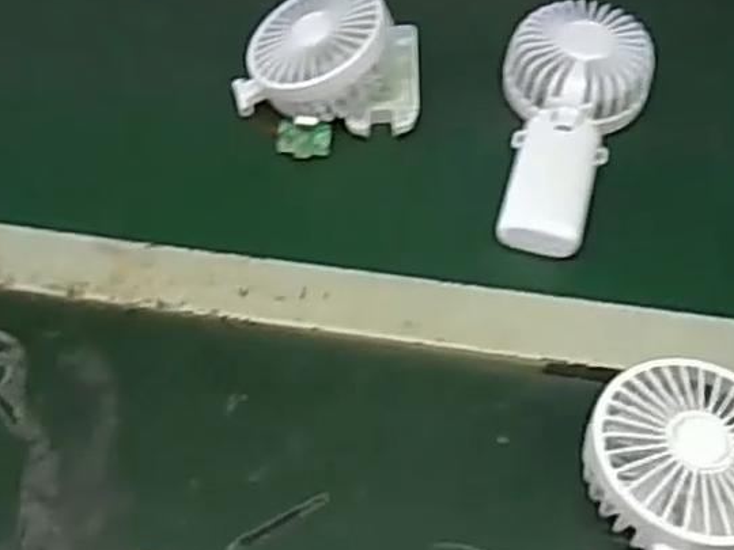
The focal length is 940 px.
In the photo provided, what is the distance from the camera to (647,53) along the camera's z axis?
56.9cm

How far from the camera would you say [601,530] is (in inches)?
16.56

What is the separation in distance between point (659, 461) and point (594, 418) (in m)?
0.03

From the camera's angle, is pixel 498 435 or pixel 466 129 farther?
pixel 466 129

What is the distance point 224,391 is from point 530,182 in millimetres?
205

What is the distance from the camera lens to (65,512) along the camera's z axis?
1.392 ft

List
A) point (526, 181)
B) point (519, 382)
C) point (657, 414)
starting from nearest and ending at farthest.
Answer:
point (657, 414)
point (519, 382)
point (526, 181)

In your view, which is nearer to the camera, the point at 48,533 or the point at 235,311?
the point at 48,533

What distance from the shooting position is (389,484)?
17.14 inches

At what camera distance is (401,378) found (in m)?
0.47

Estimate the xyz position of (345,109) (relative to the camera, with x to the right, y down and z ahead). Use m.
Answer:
(-0.013, -0.099, 0.556)

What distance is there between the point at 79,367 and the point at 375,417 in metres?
0.15

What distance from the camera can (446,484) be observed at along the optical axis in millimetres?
436

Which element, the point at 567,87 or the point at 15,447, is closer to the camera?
the point at 15,447

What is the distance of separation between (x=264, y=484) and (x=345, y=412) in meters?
0.05

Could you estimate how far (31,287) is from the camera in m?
0.49

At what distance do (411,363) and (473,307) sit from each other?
0.04 meters

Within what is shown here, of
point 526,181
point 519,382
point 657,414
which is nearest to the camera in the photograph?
point 657,414

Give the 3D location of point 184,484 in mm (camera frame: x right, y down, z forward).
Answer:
(-85, 97, 434)

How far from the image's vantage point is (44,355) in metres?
0.47

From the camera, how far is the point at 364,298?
0.49 meters

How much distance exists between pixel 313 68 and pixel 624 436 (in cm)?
27.2

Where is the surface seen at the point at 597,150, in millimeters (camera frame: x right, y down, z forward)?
(133, -73, 543)
